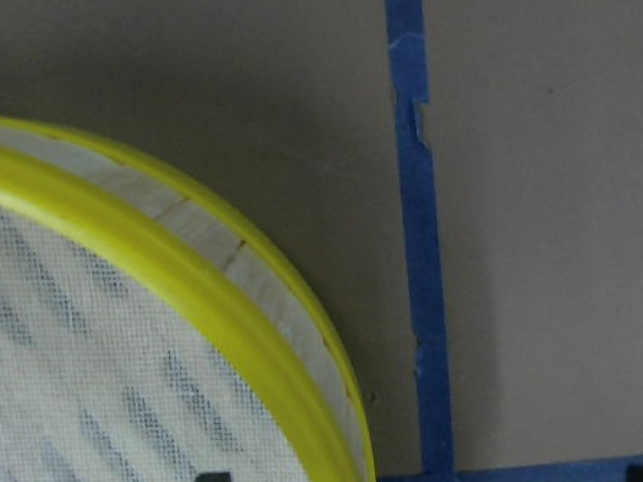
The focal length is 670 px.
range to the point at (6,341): 0.176 m.
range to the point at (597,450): 0.201 m.
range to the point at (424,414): 0.201 m.
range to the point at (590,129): 0.182 m.
